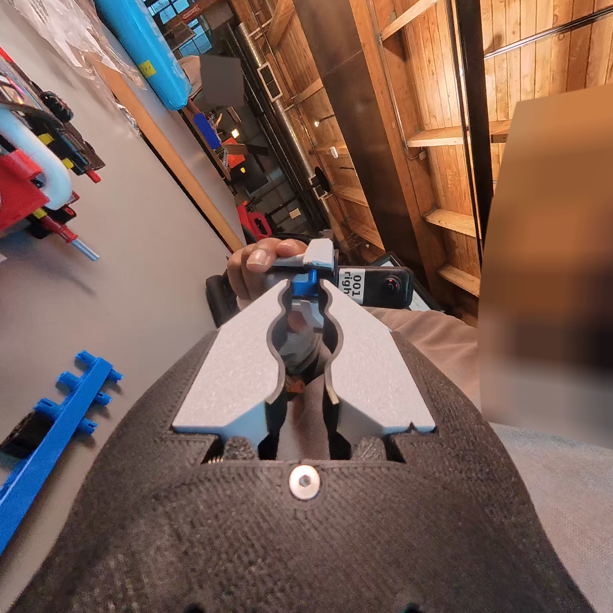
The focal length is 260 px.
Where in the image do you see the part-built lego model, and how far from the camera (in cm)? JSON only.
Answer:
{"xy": [30, 179], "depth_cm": 9.4}

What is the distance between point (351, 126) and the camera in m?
4.154

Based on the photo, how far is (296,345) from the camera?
0.401m

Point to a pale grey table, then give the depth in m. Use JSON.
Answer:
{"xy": [139, 265], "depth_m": 0.234}

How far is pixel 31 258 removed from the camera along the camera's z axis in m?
0.140

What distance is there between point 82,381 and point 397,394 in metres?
0.140

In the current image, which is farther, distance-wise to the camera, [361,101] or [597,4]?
[361,101]

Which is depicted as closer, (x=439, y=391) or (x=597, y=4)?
(x=439, y=391)

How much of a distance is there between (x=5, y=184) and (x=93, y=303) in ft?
0.280

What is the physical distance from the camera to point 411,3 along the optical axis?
2868mm

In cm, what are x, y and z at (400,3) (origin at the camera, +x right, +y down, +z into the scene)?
(108.1, -347.8, 294.8)

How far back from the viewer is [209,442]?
0.061m

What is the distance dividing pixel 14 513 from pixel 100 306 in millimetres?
115

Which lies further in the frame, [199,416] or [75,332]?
[75,332]

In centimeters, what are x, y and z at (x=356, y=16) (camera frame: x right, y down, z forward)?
(58.3, -336.8, 298.3)

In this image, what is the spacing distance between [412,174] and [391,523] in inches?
190.08

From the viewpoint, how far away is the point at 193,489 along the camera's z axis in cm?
4.9

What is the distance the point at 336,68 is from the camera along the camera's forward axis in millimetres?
3654

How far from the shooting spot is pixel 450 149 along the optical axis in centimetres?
349.7
